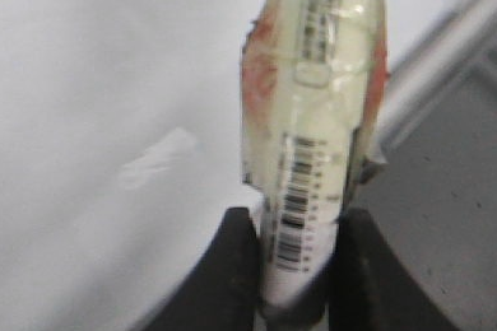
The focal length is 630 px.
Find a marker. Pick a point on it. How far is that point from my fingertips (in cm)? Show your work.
Where the fingertips would meet: pixel (296, 255), depth ≈ 11.6 cm
Marker: pixel (314, 60), depth ≈ 9.5 cm
Ahead = object depth − fingertip depth = 9.5 − 11.6 = -2.1 cm
Right of the fingertips ≈ 0.3 cm
Down from the fingertips ≈ -3.5 cm
Total distance = √(ahead² + right² + down²) = √((-2.1)² + 0.3² + (-3.5)²) = 4.1 cm
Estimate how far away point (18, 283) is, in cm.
17.6
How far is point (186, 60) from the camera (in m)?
0.187
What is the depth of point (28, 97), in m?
0.160
